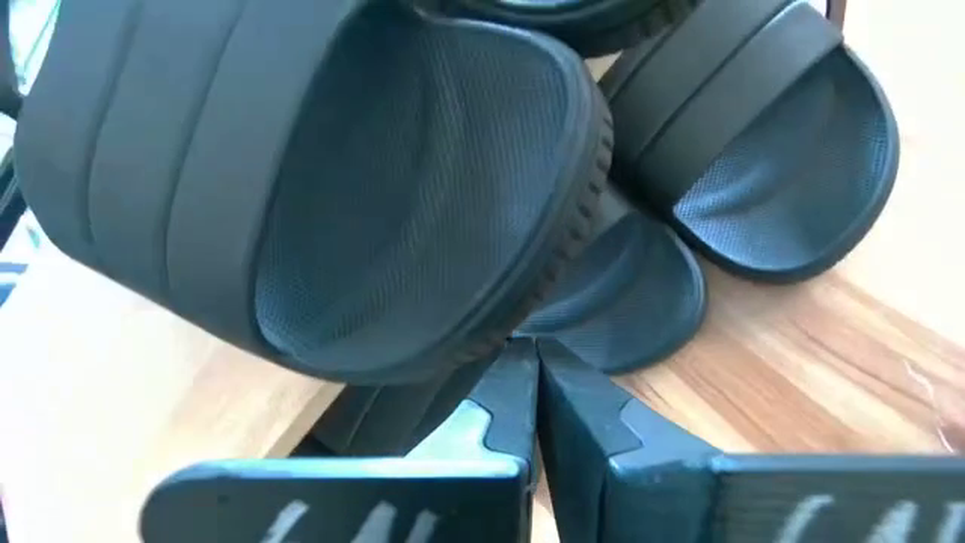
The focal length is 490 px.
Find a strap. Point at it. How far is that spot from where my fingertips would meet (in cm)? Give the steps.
Where the fingertips would meet: at (538, 355), depth ≈ 10.9 cm
Strap: at (799, 38), depth ≈ 19.5 cm
Ahead = object depth - fingertip depth = 19.5 - 10.9 = 8.6 cm
Right of the fingertips ≈ 11.5 cm
Down from the fingertips ≈ -11.3 cm
Straight-line distance = √(ahead² + right² + down²) = √(8.6² + 11.5² + (-11.3)²) = 18.3 cm
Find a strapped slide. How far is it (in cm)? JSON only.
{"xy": [756, 153], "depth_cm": 22.4}
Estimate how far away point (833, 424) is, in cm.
20.8
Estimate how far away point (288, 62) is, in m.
0.093
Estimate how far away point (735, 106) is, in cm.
19.7
